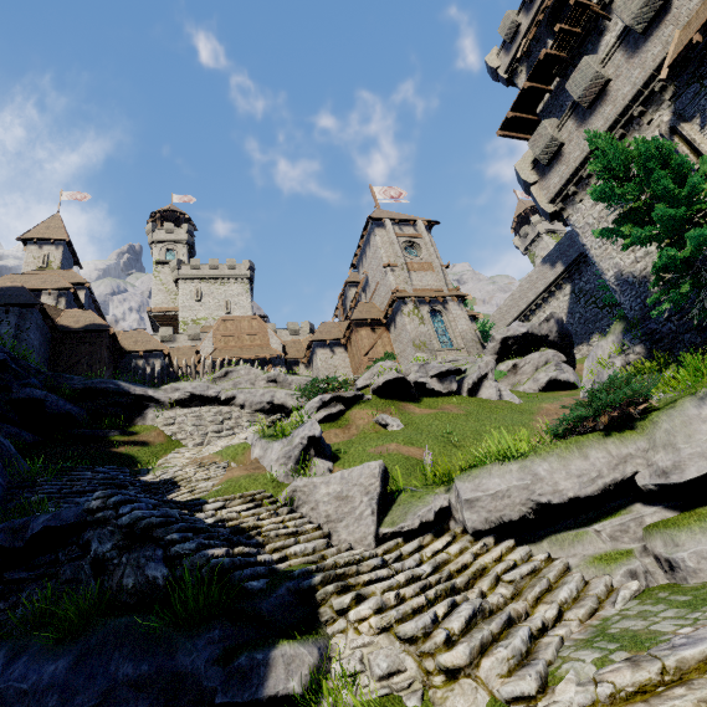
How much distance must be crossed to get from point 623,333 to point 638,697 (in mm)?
17638

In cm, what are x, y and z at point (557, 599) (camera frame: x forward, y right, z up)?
(588, 308, -370)

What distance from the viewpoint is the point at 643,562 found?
6.53 metres

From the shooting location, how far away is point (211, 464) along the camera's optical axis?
42.6 feet

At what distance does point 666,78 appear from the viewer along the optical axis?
15147 millimetres

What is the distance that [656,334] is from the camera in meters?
15.6

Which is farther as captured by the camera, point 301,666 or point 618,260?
point 618,260

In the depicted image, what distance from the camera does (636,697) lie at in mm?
3624

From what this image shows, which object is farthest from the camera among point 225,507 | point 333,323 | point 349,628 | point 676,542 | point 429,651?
point 333,323

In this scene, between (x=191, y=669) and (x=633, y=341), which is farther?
(x=633, y=341)

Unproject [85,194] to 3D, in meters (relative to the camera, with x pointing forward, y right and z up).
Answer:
(46.62, -30.52, 18.17)

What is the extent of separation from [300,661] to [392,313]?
2990 cm

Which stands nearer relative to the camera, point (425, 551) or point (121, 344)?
point (425, 551)

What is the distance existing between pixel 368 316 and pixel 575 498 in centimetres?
2775

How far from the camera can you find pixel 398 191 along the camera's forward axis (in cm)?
4408

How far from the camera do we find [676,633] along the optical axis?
4.20 metres

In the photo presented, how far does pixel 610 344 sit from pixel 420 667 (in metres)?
18.3

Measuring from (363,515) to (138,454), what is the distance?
44.7 feet

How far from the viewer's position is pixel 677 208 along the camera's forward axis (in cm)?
1122

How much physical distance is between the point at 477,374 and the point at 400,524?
42.9 feet

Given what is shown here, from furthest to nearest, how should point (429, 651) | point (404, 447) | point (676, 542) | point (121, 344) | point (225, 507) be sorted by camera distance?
point (121, 344)
point (404, 447)
point (225, 507)
point (676, 542)
point (429, 651)

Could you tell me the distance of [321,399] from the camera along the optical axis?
1615 centimetres

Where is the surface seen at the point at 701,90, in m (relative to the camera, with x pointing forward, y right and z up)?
(14.09, 12.89, 9.75)
